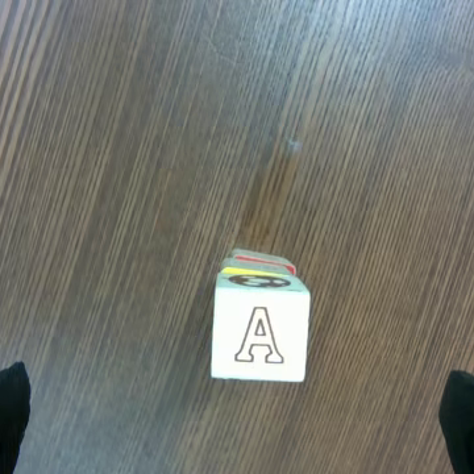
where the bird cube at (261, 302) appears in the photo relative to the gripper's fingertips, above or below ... above
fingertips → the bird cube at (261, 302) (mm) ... 47
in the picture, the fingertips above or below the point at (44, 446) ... above
